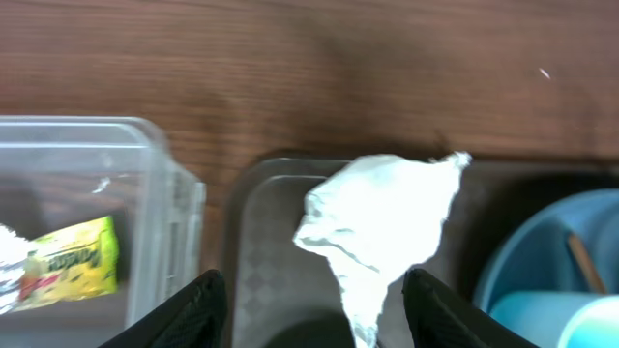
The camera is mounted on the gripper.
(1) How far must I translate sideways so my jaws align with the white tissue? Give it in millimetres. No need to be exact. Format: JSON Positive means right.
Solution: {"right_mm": 46}
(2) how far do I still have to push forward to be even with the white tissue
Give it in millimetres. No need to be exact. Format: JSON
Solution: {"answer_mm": 115}
